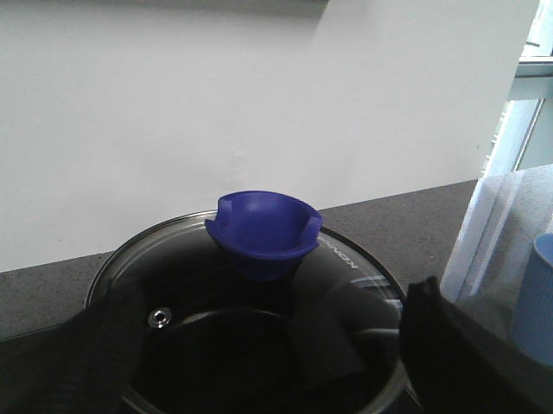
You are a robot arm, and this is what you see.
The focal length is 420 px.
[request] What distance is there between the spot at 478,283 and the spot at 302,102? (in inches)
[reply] My estimate is 11.6 inches.
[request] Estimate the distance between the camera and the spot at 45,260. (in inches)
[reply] Approximately 17.3 inches.
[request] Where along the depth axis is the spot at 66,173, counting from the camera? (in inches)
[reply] Estimated at 16.2 inches.
